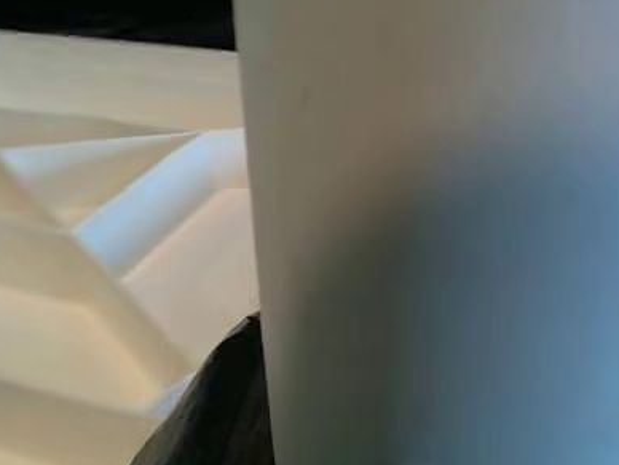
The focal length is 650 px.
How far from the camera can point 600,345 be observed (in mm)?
48

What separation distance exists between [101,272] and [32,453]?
77 mm

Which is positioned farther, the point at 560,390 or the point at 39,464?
the point at 39,464

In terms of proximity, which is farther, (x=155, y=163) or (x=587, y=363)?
(x=155, y=163)

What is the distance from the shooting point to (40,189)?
0.28m

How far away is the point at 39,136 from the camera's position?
0.33m

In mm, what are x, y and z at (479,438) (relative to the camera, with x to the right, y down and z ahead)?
(13, 16, 49)

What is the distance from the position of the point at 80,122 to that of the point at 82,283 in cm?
14.4

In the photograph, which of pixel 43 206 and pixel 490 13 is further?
pixel 43 206

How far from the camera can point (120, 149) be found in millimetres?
293

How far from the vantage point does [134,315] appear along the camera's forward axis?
21.2cm

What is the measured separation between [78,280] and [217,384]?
17.4cm

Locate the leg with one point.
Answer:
[504,234]

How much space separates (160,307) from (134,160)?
93 millimetres

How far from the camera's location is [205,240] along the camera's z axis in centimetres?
25.8

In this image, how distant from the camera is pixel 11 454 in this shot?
6.35 inches

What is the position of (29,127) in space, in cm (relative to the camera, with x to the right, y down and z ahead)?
(-13.6, -5.1, 33.2)

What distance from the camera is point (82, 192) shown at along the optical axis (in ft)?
0.91
